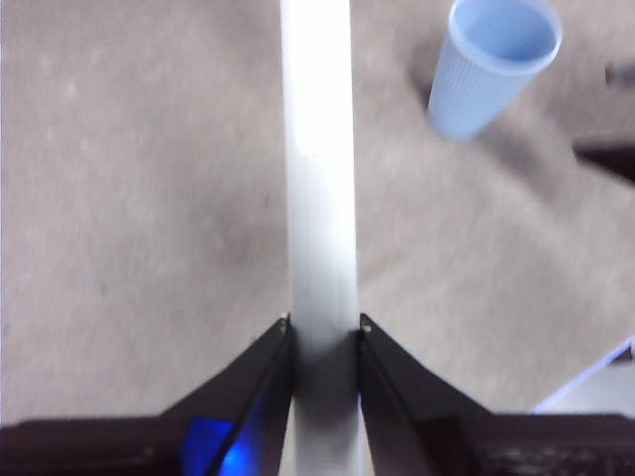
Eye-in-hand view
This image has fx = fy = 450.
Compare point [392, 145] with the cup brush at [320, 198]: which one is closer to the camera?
The cup brush at [320, 198]
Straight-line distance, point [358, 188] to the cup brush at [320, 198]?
About 28.9 cm
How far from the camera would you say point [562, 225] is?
About 39.8 cm
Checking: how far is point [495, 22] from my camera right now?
About 37.0 cm
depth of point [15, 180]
About 38.5 cm
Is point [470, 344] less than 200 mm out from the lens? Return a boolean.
False
